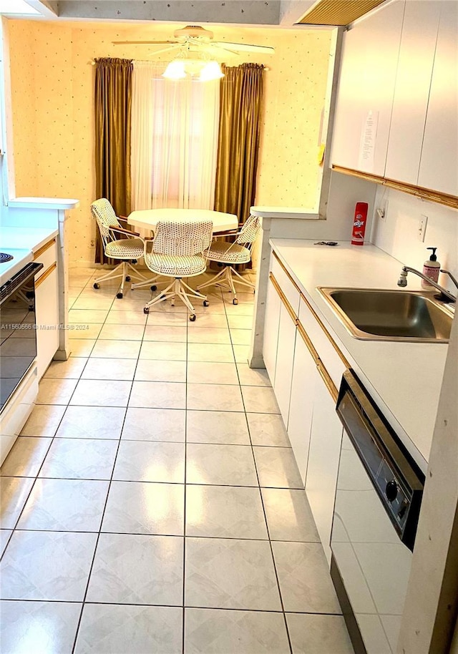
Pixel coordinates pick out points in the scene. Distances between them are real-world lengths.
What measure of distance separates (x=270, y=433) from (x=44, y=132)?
13.9ft

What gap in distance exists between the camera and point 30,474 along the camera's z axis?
2.56 meters

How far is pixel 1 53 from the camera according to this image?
11.0ft

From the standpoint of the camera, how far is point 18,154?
16.9ft

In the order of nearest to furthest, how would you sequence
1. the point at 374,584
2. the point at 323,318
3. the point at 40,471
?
the point at 374,584 < the point at 323,318 < the point at 40,471

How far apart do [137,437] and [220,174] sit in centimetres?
379

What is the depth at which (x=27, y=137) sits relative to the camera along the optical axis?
5.45 m

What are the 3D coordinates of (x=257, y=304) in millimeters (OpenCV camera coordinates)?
(187, -146, 3738)

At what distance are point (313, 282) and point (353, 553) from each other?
1.24 metres

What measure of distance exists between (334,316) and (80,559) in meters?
1.26

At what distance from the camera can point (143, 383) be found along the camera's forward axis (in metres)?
3.54

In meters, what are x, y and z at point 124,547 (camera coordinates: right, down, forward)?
(-0.39, 0.82, 2.14)

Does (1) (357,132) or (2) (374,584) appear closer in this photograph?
(2) (374,584)

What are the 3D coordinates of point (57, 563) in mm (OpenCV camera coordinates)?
(-604, 833, 2037)

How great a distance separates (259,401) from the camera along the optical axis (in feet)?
11.2

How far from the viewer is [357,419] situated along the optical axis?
1.63 meters

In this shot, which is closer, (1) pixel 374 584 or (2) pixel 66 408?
(1) pixel 374 584

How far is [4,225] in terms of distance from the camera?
3.54 m

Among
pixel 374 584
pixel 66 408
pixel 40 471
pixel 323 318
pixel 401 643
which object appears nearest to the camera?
pixel 401 643

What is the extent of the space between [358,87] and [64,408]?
7.48 feet

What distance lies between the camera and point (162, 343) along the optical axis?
4.25m

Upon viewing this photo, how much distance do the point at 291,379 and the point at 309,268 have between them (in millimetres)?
552

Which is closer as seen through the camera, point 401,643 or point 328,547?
point 401,643
